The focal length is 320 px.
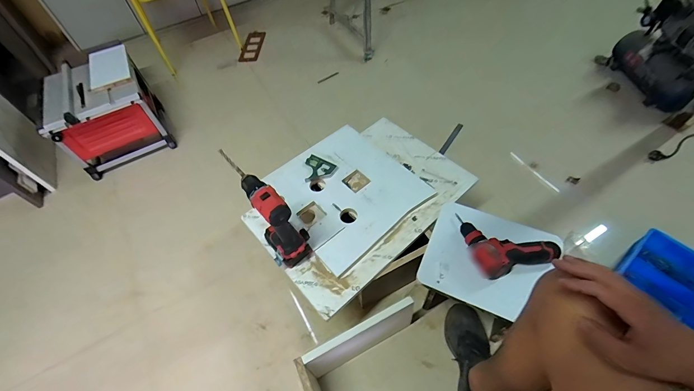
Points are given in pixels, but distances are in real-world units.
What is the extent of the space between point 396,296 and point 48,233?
1.37 metres

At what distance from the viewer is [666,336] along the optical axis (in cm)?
34.4

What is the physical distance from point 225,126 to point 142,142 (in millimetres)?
361

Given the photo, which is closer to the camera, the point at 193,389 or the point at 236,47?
the point at 193,389

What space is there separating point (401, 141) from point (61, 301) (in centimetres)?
123.7

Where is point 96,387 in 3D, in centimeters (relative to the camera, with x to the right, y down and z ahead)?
(-69.1, 52.9, 87.8)

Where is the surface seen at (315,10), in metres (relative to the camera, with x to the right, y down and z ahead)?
(-0.194, -1.132, 1.953)

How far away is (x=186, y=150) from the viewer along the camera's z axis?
4.702 feet

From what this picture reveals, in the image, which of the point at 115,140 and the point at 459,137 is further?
the point at 459,137

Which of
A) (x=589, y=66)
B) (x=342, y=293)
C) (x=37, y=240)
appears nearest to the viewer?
(x=342, y=293)

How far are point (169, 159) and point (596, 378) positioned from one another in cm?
154.3

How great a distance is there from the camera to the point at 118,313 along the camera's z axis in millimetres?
1007

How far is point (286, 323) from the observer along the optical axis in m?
0.96

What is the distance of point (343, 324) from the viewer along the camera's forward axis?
38.42 inches

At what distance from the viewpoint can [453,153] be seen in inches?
84.15

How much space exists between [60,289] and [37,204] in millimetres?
433

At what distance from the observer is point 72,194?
4.308 feet

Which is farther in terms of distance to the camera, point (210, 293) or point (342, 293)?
point (210, 293)

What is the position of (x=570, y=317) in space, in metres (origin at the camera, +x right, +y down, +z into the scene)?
(0.302, 0.165, 0.430)

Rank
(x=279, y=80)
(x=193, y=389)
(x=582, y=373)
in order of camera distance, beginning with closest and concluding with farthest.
(x=582, y=373) → (x=193, y=389) → (x=279, y=80)

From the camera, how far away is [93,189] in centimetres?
132.0

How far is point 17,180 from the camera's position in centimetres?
120.4

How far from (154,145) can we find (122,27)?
42.35 inches
